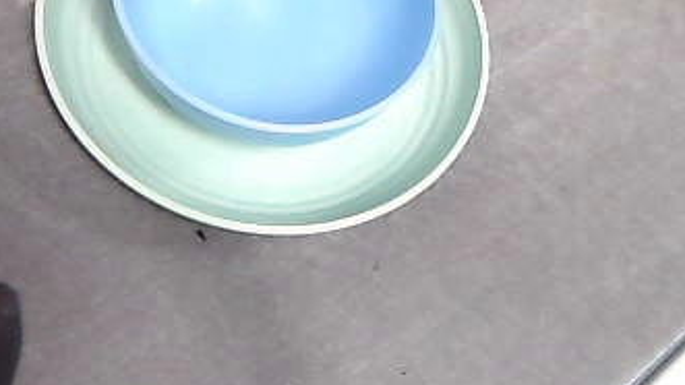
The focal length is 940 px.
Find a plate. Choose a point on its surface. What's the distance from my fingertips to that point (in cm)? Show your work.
Where the fingertips would meet: at (379, 305), depth ≈ 12.3 cm
Plate: at (234, 183), depth ≈ 39.2 cm
Ahead = object depth - fingertip depth = 39.2 - 12.3 = 26.9 cm
Right of the fingertips ≈ -5.8 cm
Down from the fingertips ≈ 1.4 cm
Total distance = √(ahead² + right² + down²) = √(26.9² + (-5.8)² + 1.4²) = 27.6 cm
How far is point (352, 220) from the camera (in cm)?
38.3
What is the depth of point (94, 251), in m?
0.373
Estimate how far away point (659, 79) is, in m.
0.480
